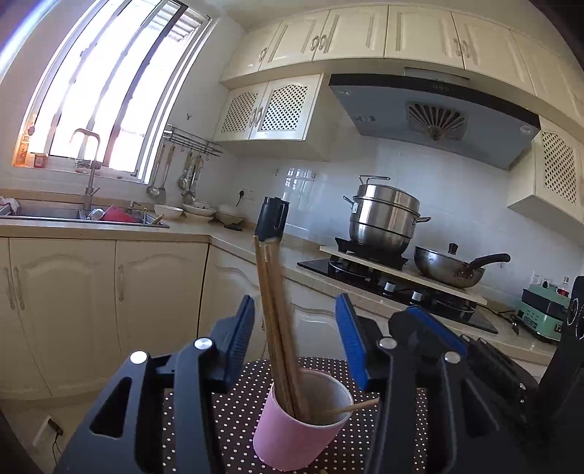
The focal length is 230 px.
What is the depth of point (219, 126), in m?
1.363
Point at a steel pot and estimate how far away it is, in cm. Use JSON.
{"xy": [384, 214], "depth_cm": 78.4}
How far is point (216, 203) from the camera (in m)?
1.594
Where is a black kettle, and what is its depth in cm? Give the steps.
Location: (270, 226)
Edges: (258, 216), (285, 223)
Size in pixels = sqrt((285 - 258)^2 + (223 - 216)^2) = 28 px
Actual size ≈ 13.6 cm
Distance from the camera = focal length * actual size / size in pixels = 230 * 13.6 / 28 = 111.7 cm
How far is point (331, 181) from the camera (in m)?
1.294
